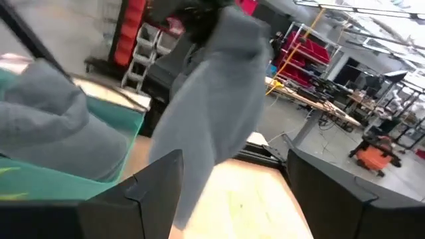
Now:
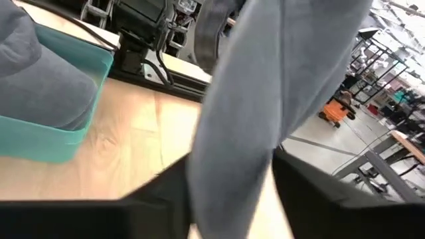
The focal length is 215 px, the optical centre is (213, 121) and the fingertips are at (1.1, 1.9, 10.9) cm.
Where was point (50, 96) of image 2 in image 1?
[92, 154]
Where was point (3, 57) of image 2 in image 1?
[63, 125]
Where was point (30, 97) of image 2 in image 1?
[78, 155]
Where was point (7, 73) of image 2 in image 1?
[64, 137]
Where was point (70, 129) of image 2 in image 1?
[104, 181]
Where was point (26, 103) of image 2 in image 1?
[75, 159]
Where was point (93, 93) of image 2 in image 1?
[125, 150]
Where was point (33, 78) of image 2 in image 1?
[82, 140]
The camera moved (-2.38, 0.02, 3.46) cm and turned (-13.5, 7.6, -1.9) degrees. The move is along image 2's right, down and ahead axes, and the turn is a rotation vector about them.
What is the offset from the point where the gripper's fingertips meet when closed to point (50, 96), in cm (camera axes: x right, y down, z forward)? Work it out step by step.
Same point in image 1: (92, 154)
Lens distortion: small
With the camera's turn undone = (92, 154) rotated by (13.5, -7.6, 1.9) degrees = (52, 99)
Shift in y = 99 − 96 = 3 px, too small to triangulate
Depth by eye ≈ 25.2 cm
Right of the camera ≈ -19.4 cm
Down from the camera ≈ -2.9 cm
Offset = (right, down, depth) − fingertips = (-19.4, -2.9, 25.2) − (1.1, 1.9, 10.9) = (-20.5, -4.8, 14.3) cm
Between the fingers? no
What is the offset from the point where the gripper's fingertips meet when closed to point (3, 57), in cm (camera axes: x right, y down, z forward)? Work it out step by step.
Same point in image 1: (63, 125)
Lens distortion: small, but the point shifts too little to triangulate reliably
Depth by eye ≈ 21.9 cm
Right of the camera ≈ -21.6 cm
Down from the camera ≈ -6.6 cm
Offset = (right, down, depth) − fingertips = (-21.6, -6.6, 21.9) − (1.1, 1.9, 10.9) = (-22.7, -8.5, 11.0) cm
Between the fingers? no
